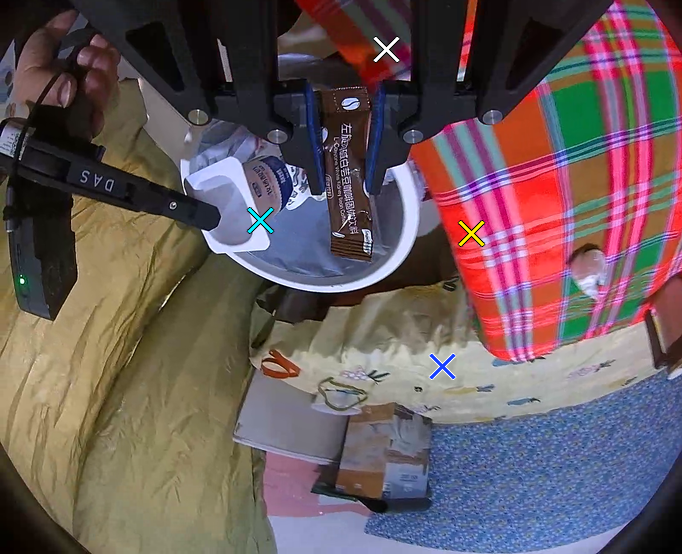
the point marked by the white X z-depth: 12.0 cm
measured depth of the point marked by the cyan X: 15.1 cm
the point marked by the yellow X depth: 20.3 cm
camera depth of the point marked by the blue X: 59.4 cm
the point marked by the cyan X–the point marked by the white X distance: 13.1 cm
